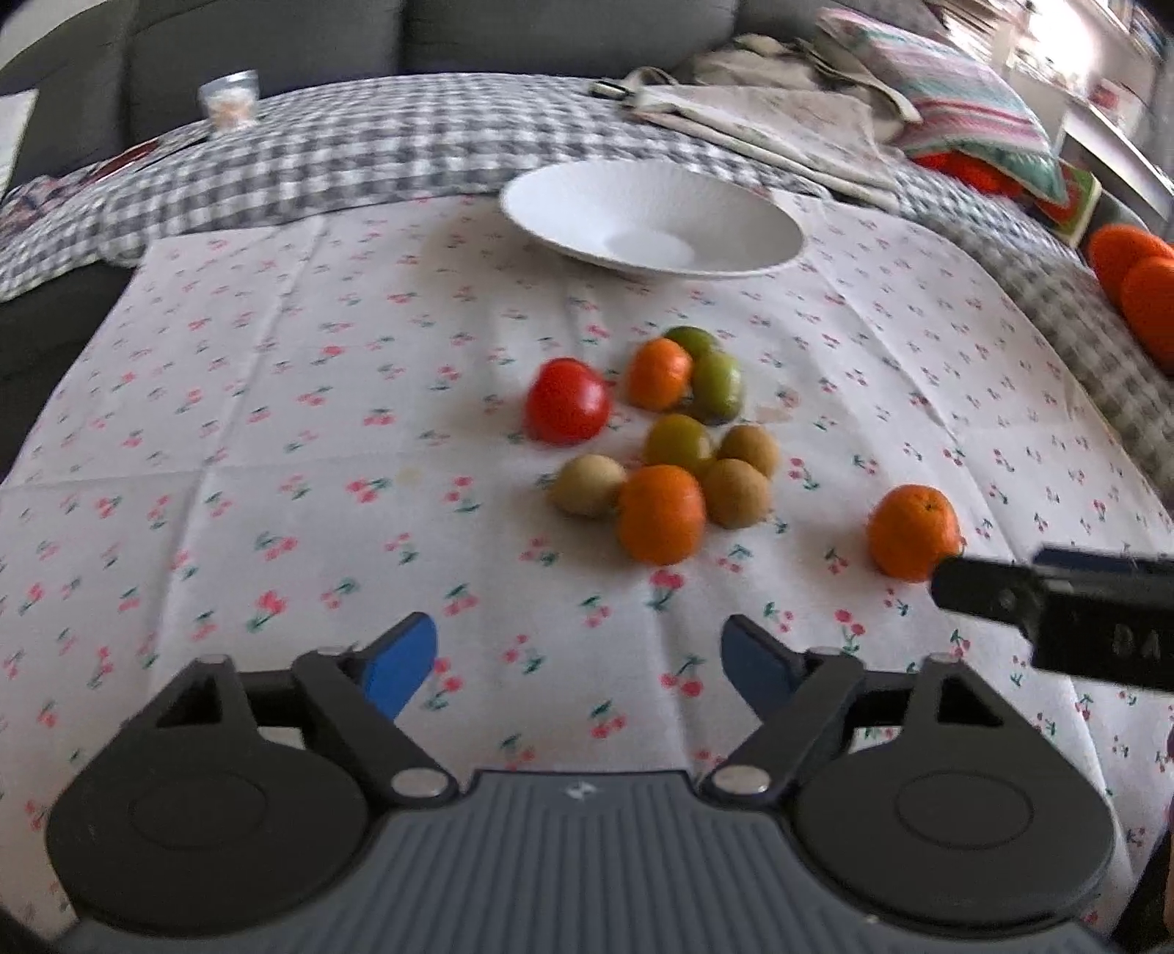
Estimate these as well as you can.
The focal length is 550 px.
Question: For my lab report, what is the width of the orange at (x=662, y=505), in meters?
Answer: 0.031 m

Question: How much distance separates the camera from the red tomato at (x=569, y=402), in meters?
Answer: 0.227 m

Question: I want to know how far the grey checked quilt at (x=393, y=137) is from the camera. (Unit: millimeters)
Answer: 394 mm

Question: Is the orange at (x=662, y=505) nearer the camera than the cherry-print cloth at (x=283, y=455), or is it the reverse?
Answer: the orange

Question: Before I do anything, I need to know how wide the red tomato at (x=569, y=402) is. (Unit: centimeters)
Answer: 3.5 cm

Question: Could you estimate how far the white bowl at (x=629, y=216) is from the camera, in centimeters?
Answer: 38.8 cm

